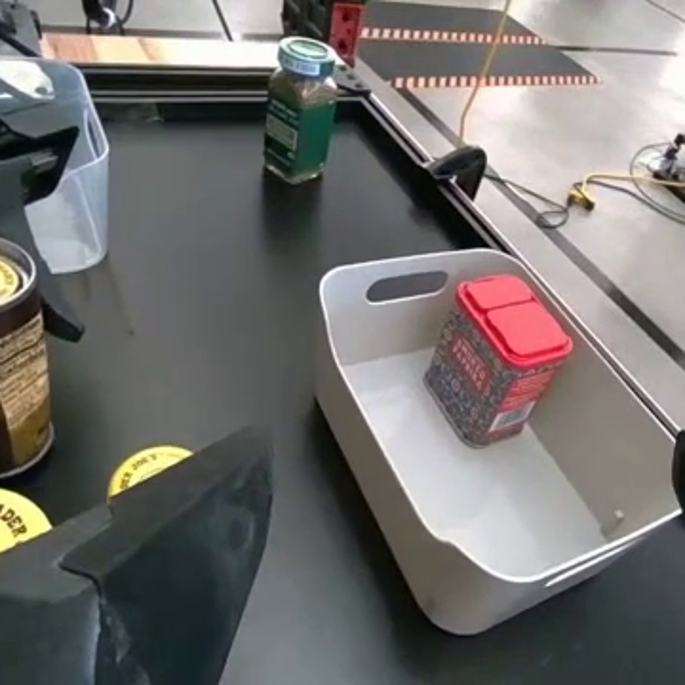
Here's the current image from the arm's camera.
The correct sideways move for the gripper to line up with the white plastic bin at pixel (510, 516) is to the right.
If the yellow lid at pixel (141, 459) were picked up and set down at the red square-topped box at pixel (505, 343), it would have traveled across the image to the right.
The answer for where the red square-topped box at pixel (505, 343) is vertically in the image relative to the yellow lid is up.
